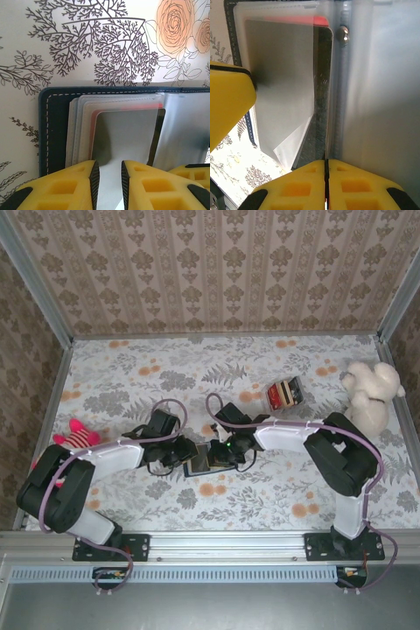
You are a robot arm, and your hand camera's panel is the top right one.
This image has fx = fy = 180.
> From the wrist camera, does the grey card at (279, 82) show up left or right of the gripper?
Left!
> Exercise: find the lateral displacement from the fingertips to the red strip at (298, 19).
Around 1.3 centimetres left.
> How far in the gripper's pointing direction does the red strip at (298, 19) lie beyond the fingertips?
1.7 centimetres along the approach axis.
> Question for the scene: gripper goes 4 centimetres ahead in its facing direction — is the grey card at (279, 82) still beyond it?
Nope.
